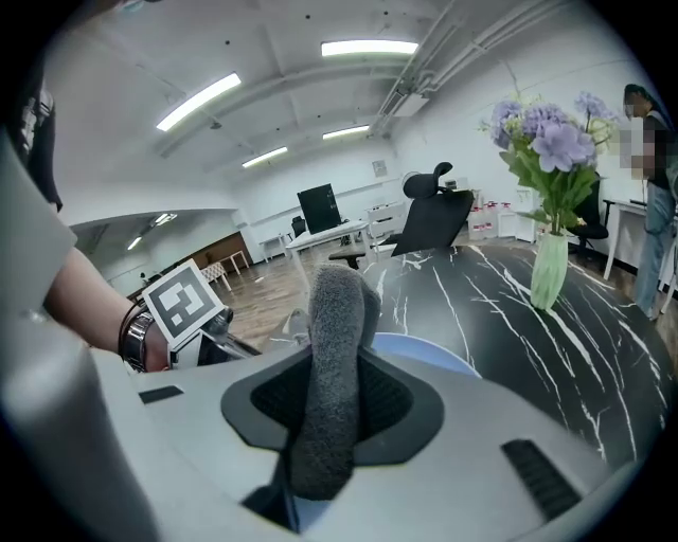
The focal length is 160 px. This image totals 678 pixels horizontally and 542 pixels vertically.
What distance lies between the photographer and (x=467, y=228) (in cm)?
260.2

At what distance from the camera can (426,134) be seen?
2855mm

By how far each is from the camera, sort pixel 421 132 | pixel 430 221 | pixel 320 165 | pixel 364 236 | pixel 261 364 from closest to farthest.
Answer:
1. pixel 261 364
2. pixel 430 221
3. pixel 364 236
4. pixel 421 132
5. pixel 320 165

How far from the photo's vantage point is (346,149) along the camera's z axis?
435.0cm

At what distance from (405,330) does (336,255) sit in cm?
88.2

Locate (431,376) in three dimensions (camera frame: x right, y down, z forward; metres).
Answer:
(0.040, 0.047, 0.056)

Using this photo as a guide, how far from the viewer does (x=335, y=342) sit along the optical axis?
0.087 metres

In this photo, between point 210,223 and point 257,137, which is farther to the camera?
point 210,223

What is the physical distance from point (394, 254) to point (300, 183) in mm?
4789

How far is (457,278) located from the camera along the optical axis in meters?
0.319

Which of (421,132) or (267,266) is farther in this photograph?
(267,266)

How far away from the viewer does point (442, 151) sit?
2673mm

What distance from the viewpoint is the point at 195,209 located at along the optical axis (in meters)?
3.009

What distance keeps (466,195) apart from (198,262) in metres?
7.275

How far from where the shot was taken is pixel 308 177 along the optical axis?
460.5 centimetres

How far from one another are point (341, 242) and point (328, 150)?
3.089 metres

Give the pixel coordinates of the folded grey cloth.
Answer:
[338, 306]

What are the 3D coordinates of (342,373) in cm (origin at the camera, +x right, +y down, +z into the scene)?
(0.2, 6.1, 8.3)
